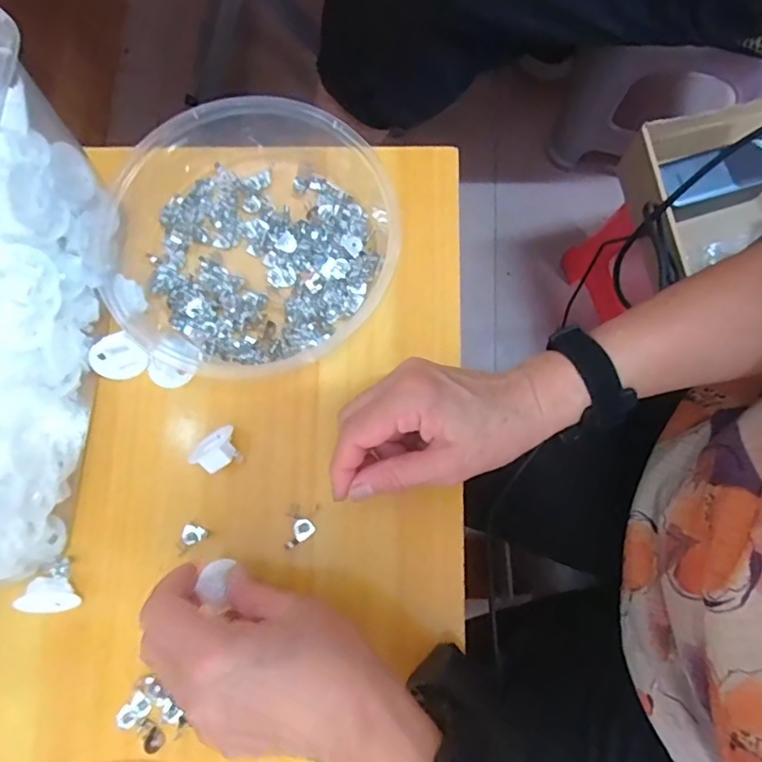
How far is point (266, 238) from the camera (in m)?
0.341
